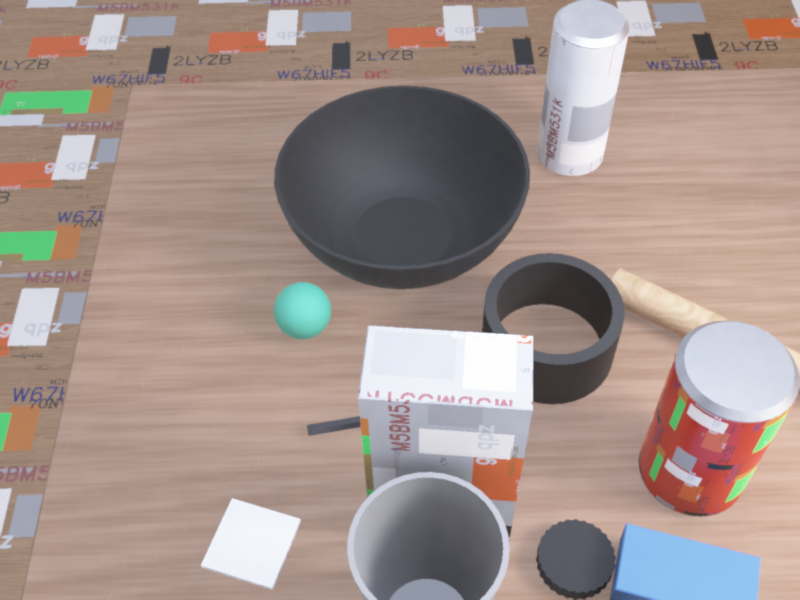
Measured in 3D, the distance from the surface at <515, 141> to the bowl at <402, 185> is 105 mm.
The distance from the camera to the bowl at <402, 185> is 780 mm.
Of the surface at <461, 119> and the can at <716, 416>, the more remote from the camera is the surface at <461, 119>.
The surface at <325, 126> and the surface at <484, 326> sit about 207 mm from each other.
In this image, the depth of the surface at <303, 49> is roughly 1947 mm.
